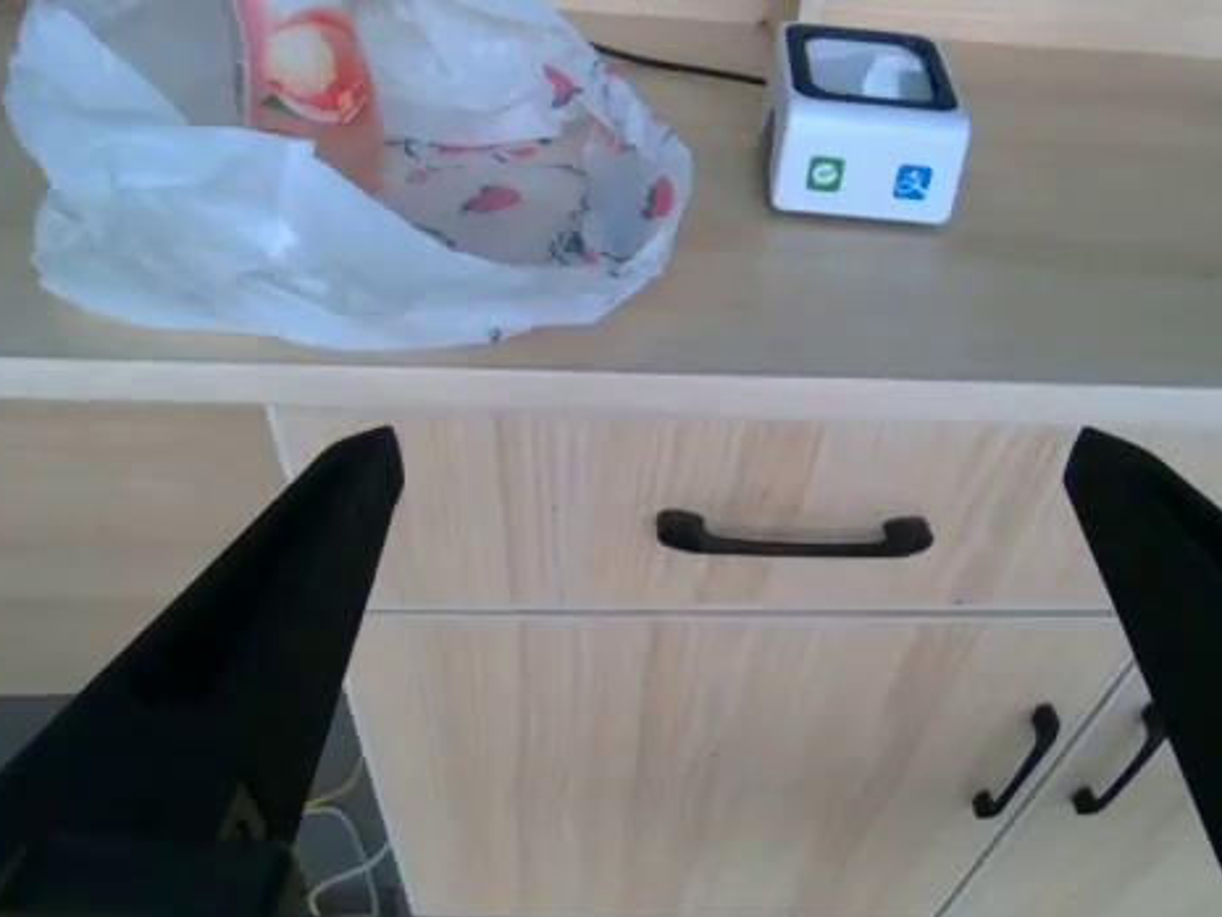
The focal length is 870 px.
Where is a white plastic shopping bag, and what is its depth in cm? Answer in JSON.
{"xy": [232, 224], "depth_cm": 28.1}
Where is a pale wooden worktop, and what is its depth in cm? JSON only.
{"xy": [1099, 290], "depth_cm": 44.1}
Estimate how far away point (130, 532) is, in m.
1.029
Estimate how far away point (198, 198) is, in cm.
27.0
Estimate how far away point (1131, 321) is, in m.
0.421
